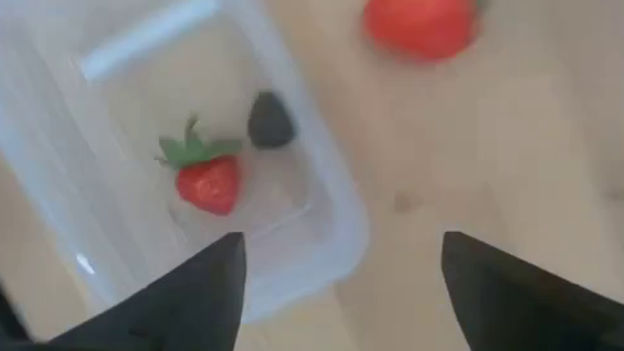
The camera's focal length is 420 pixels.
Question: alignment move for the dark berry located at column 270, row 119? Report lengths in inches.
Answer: Just 1.3 inches to the left and 0.6 inches up.

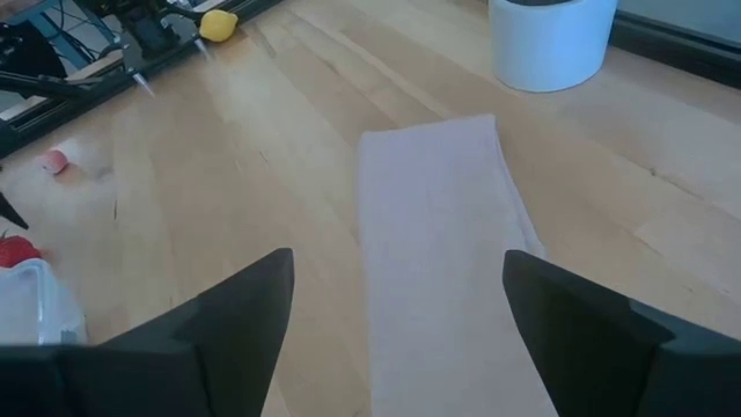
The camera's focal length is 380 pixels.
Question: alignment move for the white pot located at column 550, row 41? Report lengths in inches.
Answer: Just 4.9 inches to the right and 2.9 inches up.

